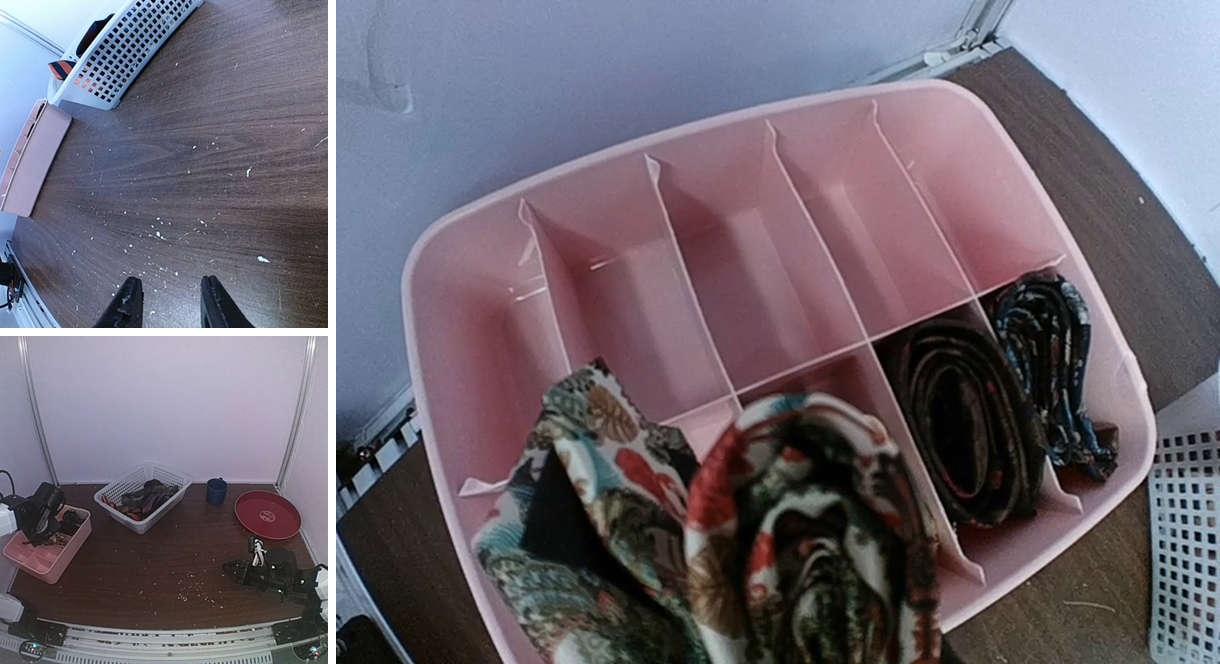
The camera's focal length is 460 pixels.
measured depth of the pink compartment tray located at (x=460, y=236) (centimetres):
17
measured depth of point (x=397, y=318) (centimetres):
20
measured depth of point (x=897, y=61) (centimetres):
37
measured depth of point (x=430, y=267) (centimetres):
16
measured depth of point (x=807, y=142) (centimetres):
22
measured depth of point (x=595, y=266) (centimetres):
25
